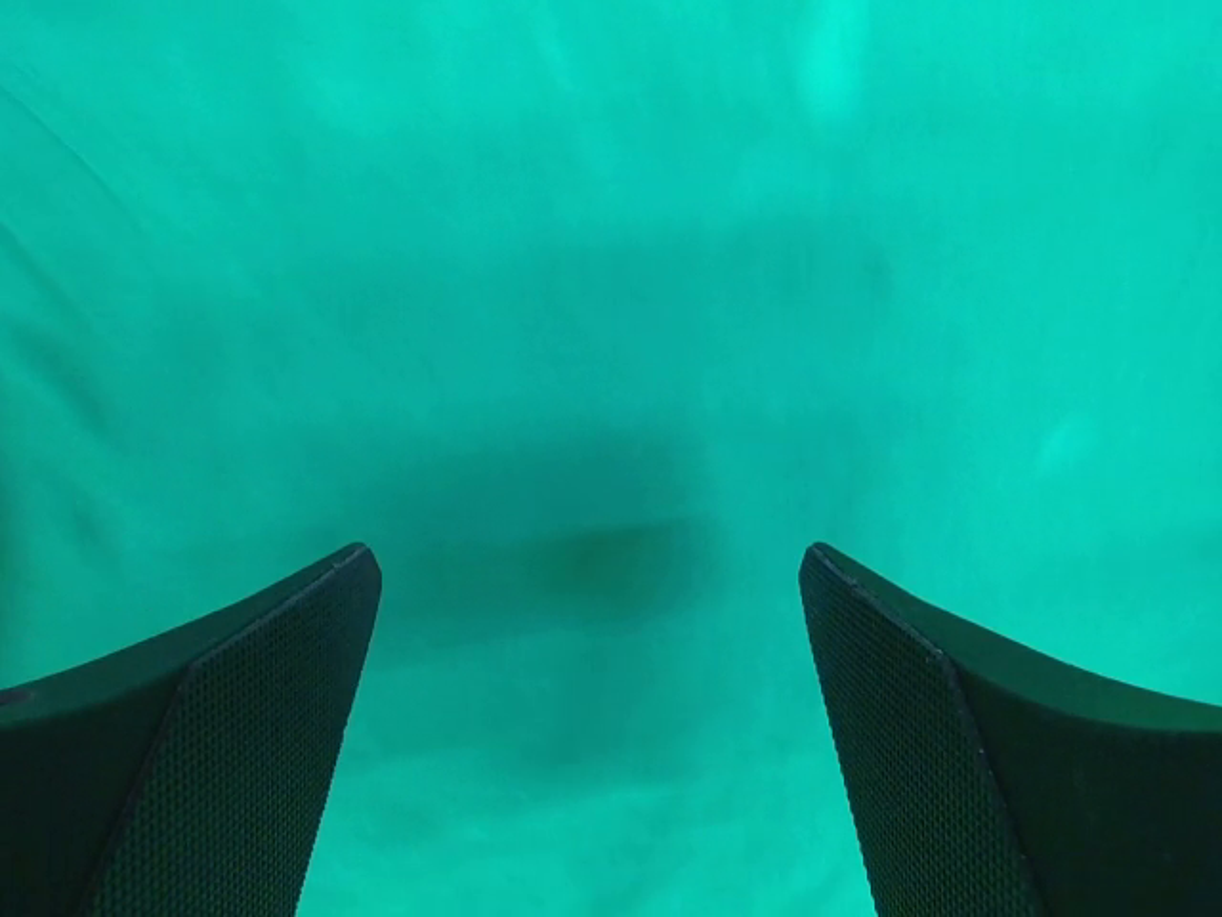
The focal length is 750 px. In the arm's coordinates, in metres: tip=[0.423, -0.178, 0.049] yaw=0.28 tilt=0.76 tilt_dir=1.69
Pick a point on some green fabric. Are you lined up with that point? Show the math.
Green fabric: at (587, 306)
Spot straight below the gripper: (572, 535)
Error right in the image ≈ 0.004 m
Error up in the image ≈ 0.052 m
Image right, in the arm's axes = (cos(yaw), sin(yaw)) = (cos(0.28), sin(0.28)) = (0.961, 0.276)
Image up, in the arm's axes = (-sin(yaw), cos(yaw)) = (-0.276, 0.961)
Move = error right · image right + error up · image up = 0.004 · (0.961, 0.276) + 0.052 · (-0.276, 0.961) = (-0.011, 0.051) m
Target = tip + move = (0.423, -0.178) + (-0.011, 0.051) = (0.412, -0.127) m
Distance to move = √((-0.011)² + 0.051²) = 0.052 m
Lined up (within 0.02 m)? 0.052 ≥ 0.02, so no
